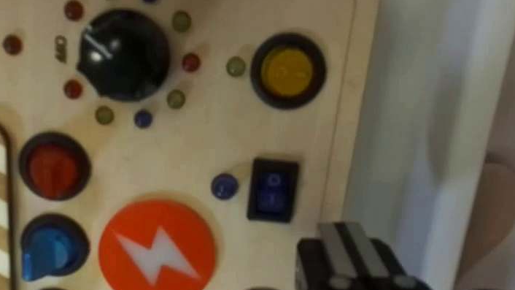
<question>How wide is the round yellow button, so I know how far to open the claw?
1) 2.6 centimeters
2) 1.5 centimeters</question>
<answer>2</answer>
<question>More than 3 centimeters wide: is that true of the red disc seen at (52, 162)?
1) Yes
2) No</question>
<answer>2</answer>
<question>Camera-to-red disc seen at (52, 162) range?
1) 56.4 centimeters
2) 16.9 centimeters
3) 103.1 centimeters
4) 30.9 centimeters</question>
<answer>2</answer>
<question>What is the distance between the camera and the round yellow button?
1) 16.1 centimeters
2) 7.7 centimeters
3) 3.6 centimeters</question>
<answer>1</answer>
